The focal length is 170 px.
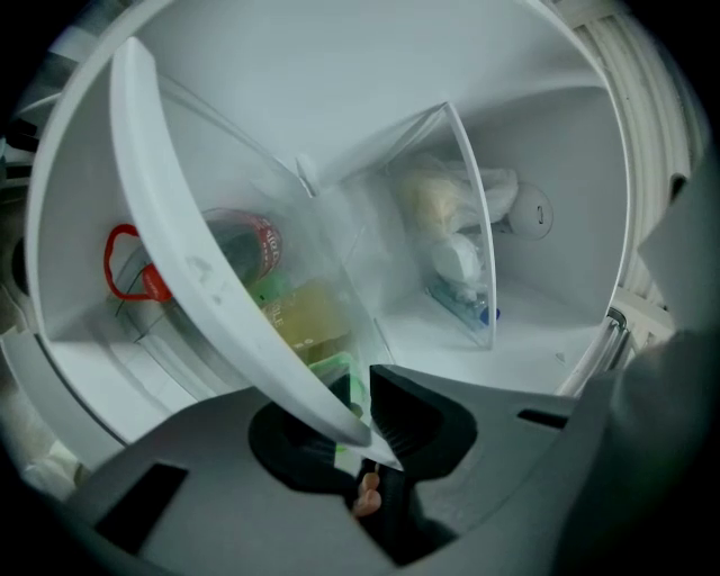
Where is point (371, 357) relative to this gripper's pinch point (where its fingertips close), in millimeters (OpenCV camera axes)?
(22, 129, 305)

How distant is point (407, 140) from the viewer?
0.739 feet

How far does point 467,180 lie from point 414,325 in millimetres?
371

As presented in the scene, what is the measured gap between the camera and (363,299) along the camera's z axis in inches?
20.54

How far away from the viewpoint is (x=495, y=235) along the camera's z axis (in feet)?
1.28

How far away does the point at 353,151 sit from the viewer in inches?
8.68

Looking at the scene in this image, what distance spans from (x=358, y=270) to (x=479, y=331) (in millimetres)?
348

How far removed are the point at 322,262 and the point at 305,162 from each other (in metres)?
0.29

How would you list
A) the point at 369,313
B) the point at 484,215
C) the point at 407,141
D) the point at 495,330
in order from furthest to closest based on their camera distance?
the point at 369,313 > the point at 495,330 > the point at 407,141 > the point at 484,215

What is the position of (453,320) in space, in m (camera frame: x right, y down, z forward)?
(0.240, 0.087, 0.398)

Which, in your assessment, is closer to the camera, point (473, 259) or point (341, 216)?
point (473, 259)

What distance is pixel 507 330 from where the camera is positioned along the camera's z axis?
297 mm

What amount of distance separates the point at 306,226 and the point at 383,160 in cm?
24.5

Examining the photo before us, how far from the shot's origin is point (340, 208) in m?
0.42

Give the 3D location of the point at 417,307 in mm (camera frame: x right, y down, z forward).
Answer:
(178, 66, 503)

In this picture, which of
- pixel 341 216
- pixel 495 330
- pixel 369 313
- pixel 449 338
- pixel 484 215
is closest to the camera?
pixel 484 215

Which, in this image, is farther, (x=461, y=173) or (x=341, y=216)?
(x=341, y=216)

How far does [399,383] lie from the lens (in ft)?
0.24

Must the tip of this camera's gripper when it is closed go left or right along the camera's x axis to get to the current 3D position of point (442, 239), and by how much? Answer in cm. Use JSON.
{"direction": "right", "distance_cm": 15.9}

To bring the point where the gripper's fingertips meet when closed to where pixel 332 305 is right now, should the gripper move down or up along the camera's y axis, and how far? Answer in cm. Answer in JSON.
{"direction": "up", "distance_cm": 2.5}

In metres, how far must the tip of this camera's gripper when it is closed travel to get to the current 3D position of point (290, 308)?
0.16

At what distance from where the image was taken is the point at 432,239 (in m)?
0.35

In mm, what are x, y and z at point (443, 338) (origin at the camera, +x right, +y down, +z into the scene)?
(199, 124, 371)

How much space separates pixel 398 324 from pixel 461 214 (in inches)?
12.92

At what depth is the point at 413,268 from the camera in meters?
0.52

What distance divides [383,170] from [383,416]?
0.48 meters
